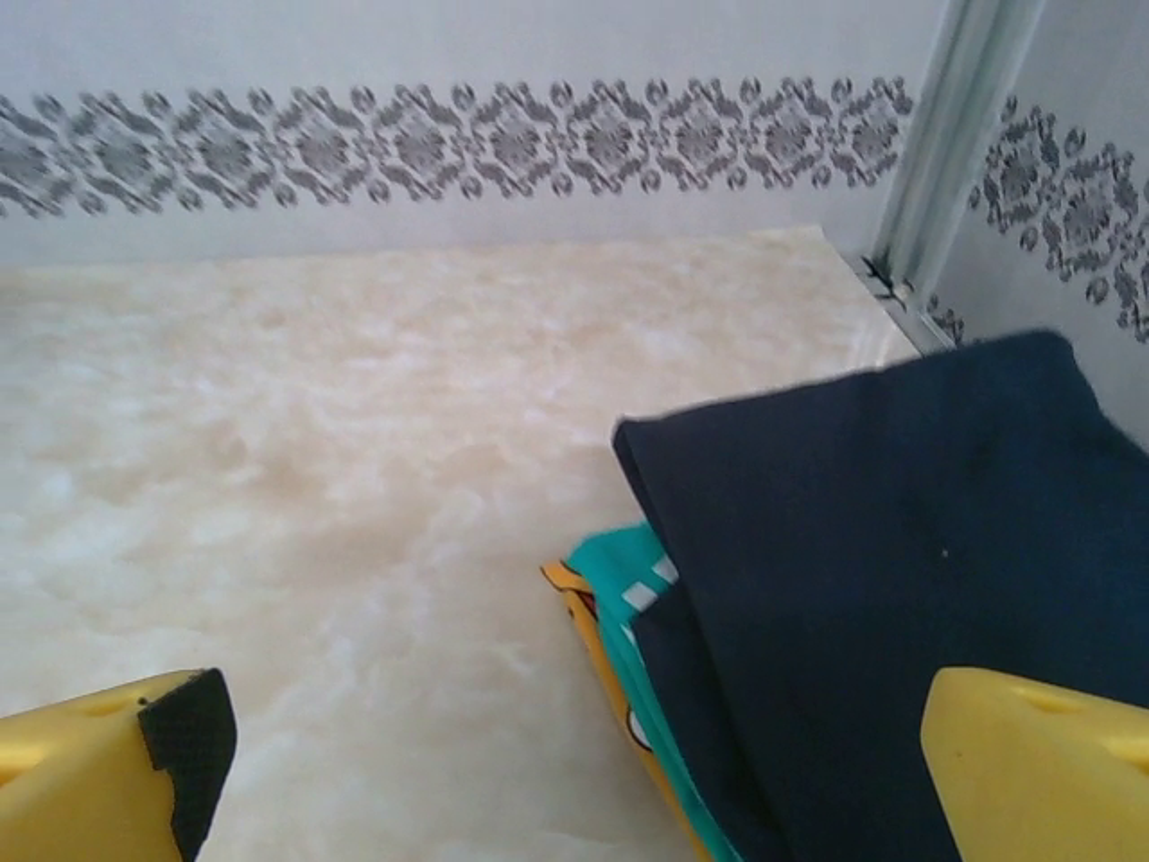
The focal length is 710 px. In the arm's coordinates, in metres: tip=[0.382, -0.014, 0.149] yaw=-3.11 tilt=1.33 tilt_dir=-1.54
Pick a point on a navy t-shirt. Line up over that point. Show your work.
Navy t-shirt: at (900, 575)
Going straight down, the gripper lands: below the image
Error right in the image ≈ 0.090 m
Error up in the image ≈ 0.076 m
Image right, in the arm's axes = (cos(yaw), sin(yaw)) = (cos(-3.11), sin(-3.11)) = (-1.000, -0.032)
Image up, in the arm's axes = (-sin(yaw), cos(yaw)) = (0.032, -1.000)
Move = error right * image right + error up * image up = 0.090 * (-1.000, -0.032) + 0.076 * (0.032, -1.000) = (-0.088, -0.079) m
Target = tip + move = (0.382, -0.014) + (-0.088, -0.079) = (0.294, -0.093) m
Distance to move = sqrt((-0.088)^2 + (-0.079)^2) = 0.118 m
Lined up before moving (within 0.02 m)? 0.118 >= 0.02, so no
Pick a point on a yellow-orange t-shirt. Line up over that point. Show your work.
Yellow-orange t-shirt: at (602, 667)
Going straight down, the gripper lands: below the image
Error right in the image ≈ 0.008 m
Error up in the image ≈ 0.080 m
Image right, in the arm's axes = (cos(yaw), sin(yaw)) = (cos(-3.11), sin(-3.11)) = (-1.000, -0.032)
Image up, in the arm's axes = (-sin(yaw), cos(yaw)) = (0.032, -1.000)
Move = error right * image right + error up * image up = 0.008 * (-1.000, -0.032) + 0.080 * (0.032, -1.000) = (-0.005, -0.080) m
Target = tip + move = (0.382, -0.014) + (-0.005, -0.080) = (0.377, -0.094) m
Distance to move = sqrt((-0.005)^2 + (-0.080)^2) = 0.080 m
Lined up before moving (within 0.02 m)? 0.080 >= 0.02, so no
